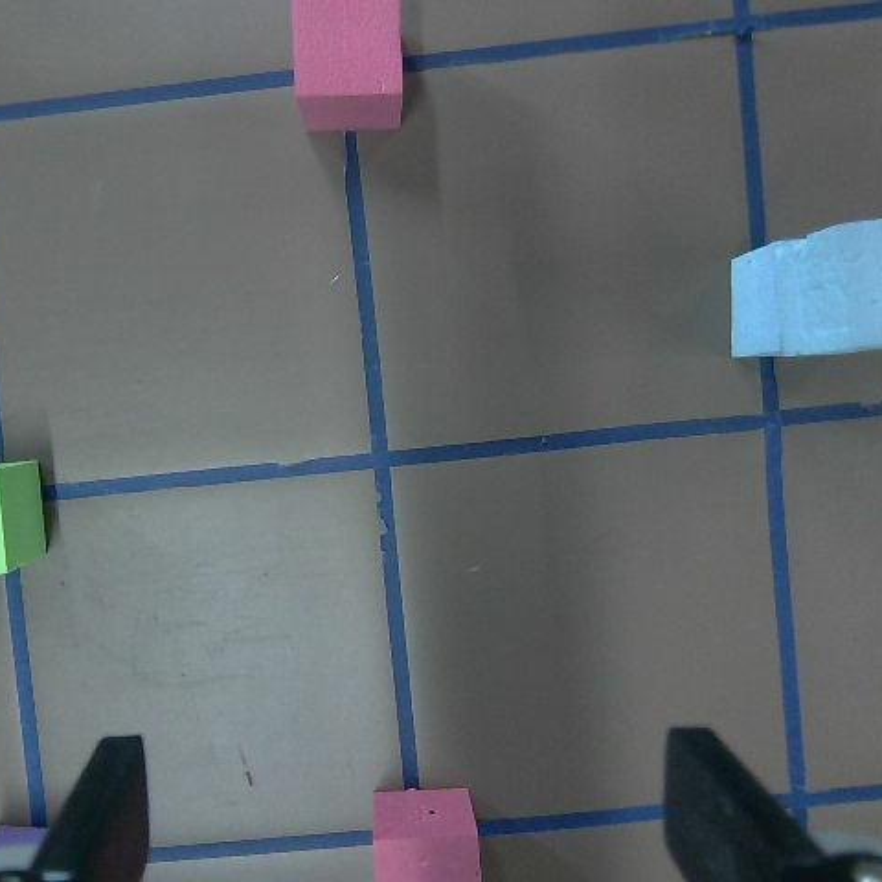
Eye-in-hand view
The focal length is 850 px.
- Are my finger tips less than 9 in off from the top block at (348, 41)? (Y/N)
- N
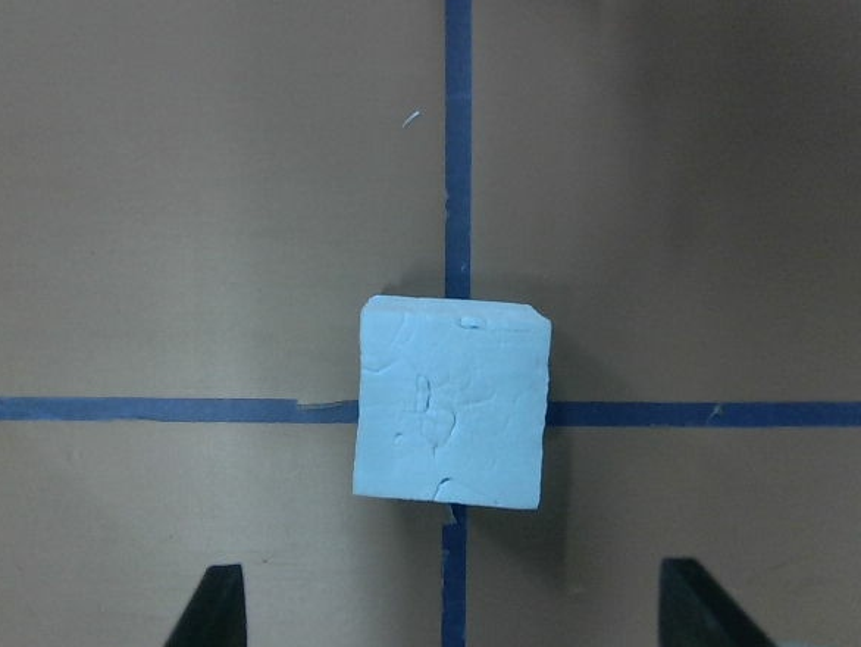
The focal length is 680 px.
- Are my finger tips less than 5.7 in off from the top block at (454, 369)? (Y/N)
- Y
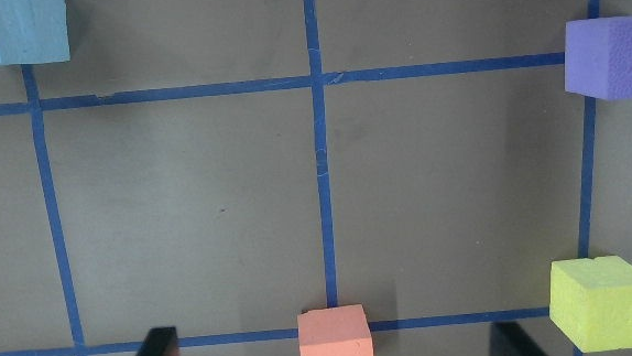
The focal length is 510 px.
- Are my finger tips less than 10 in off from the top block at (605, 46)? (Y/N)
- N
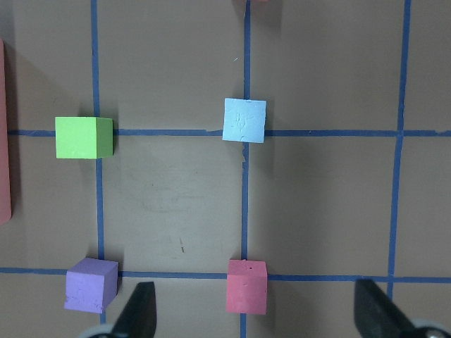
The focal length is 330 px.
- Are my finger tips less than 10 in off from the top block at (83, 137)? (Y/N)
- N
